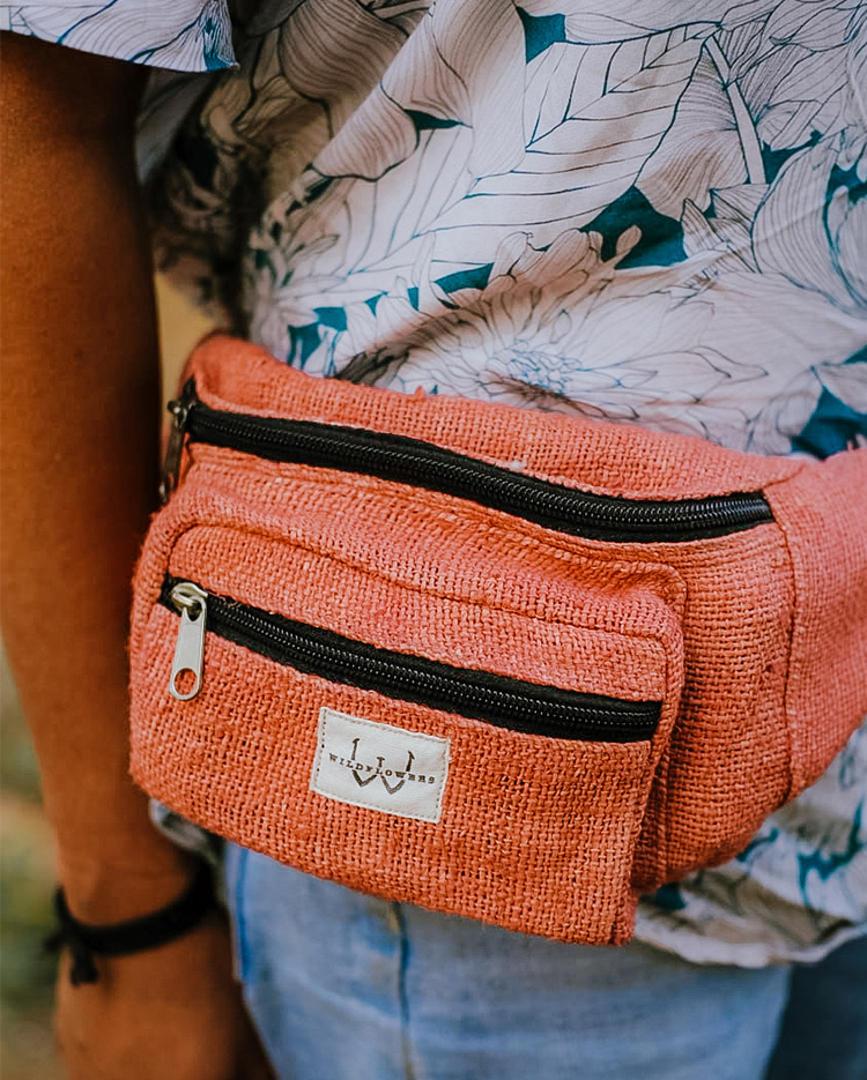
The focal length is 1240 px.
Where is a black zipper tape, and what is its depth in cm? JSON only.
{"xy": [475, 477], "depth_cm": 38.0}
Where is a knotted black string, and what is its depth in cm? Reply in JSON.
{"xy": [128, 929], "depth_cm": 48.1}
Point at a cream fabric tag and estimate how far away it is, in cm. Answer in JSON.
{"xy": [379, 766], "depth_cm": 37.3}
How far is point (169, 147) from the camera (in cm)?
45.5
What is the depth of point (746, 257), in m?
0.391
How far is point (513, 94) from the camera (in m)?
0.378
